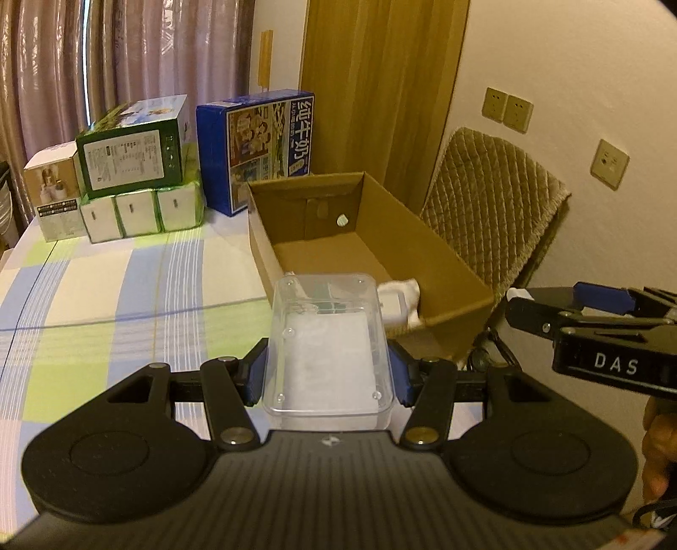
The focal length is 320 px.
<question>Estimate the distance between the camera and the point at (98, 354).</question>
<answer>34.1cm</answer>
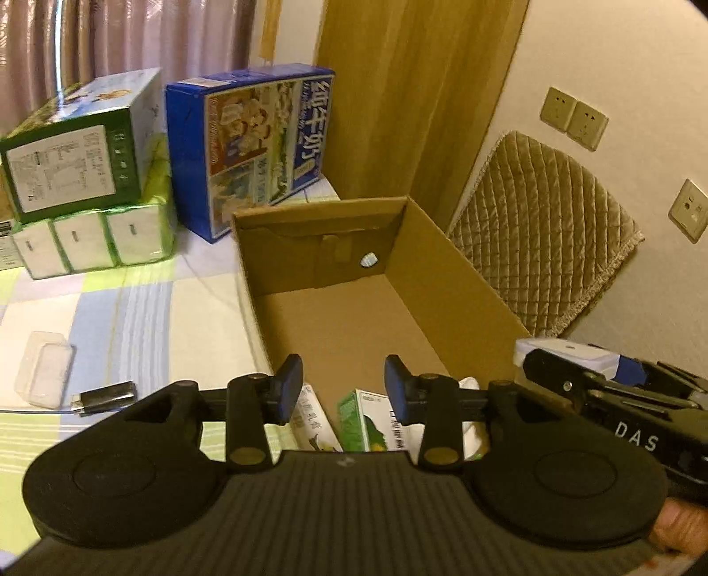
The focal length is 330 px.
<question>Estimate the distance between the camera and the point at (490, 202).</question>
<answer>74.0cm</answer>
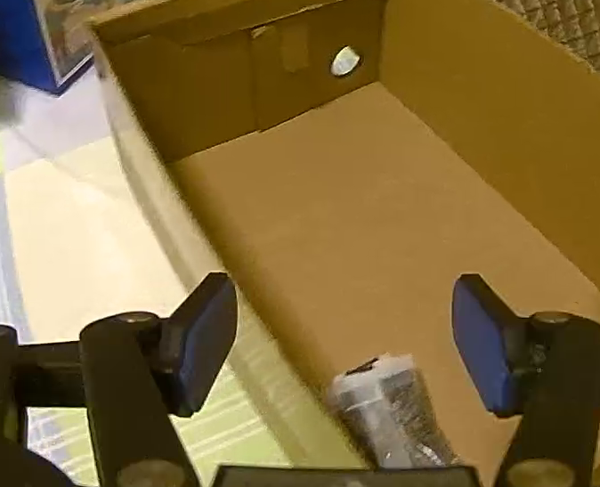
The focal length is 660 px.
<question>Estimate the distance between the camera and the point at (530, 109).</question>
<answer>36.8cm</answer>
